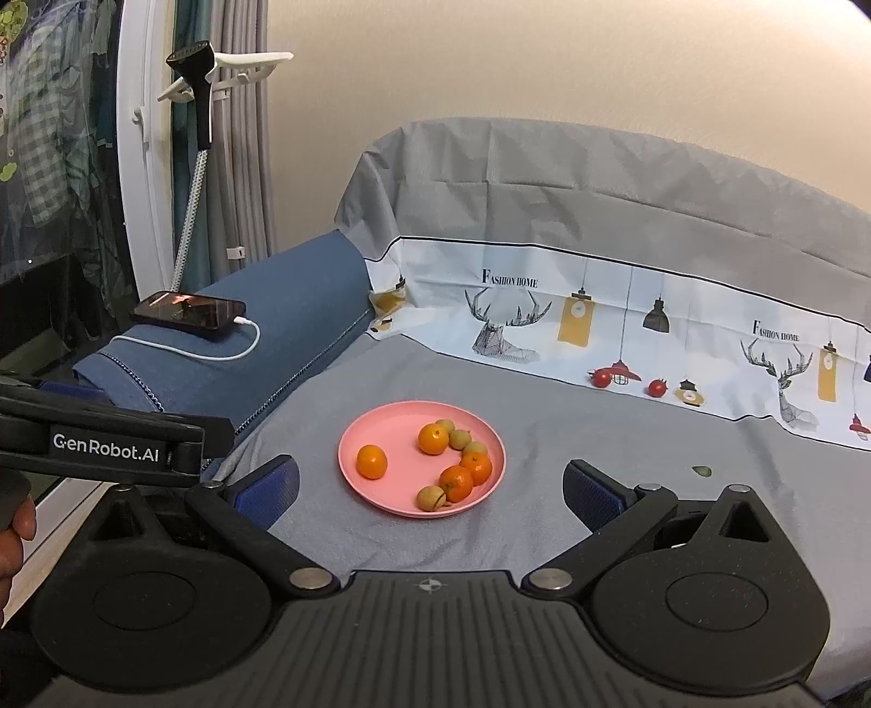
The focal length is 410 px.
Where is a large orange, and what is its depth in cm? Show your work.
Pixel: (455, 480)
Endpoints: (448, 468), (466, 497)
Apparent size = sqrt((466 - 448)^2 + (497 - 468)^2) = 34 px
Actual size ≈ 3.8 cm
Depth = focal length * actual size / apparent size = 410 * 3.8 / 34 = 45.8 cm
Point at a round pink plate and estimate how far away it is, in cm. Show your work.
Pixel: (391, 426)
Endpoints: (338, 456), (505, 462)
Apparent size = sqrt((505 - 338)^2 + (462 - 456)^2) = 167 px
Actual size ≈ 19.8 cm
Depth = focal length * actual size / apparent size = 410 * 19.8 / 167 = 48.6 cm
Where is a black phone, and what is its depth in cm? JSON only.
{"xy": [204, 316], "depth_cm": 44.7}
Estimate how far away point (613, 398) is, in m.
0.621
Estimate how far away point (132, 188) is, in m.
0.860
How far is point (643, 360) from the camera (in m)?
0.704
